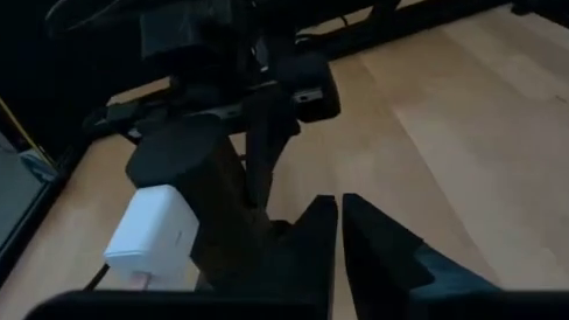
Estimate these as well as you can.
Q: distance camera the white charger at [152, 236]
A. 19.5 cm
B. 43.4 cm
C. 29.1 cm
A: A
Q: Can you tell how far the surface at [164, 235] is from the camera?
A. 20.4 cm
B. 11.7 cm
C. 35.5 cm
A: A
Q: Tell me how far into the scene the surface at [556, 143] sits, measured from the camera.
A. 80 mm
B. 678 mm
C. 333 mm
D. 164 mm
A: C
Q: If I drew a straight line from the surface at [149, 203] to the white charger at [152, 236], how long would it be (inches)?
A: 0.8 in
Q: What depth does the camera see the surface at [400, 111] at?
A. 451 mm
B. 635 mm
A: A
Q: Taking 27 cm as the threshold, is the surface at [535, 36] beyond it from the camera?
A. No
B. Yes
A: B
